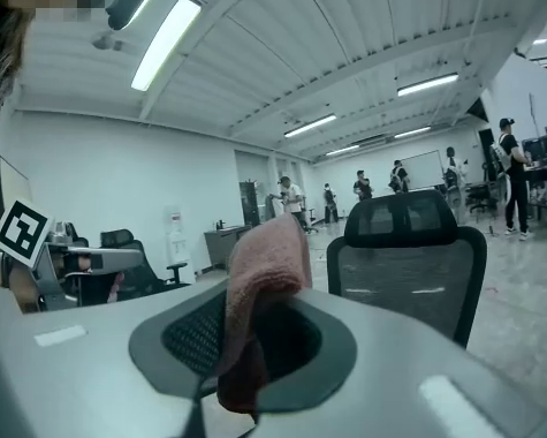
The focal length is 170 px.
Point (273,91) lies at roughly 2.5 metres from the camera.
From the viewpoint, point (177,191) is farther than point (137,97) by approximately 1.1 metres.
The additional distance from the camera to point (168,197), beyond point (141,84), is 1.4 metres.
The picture puts point (299,149) at a depth of 5.4 metres.
The depth at point (363,102) is 3.2 metres.
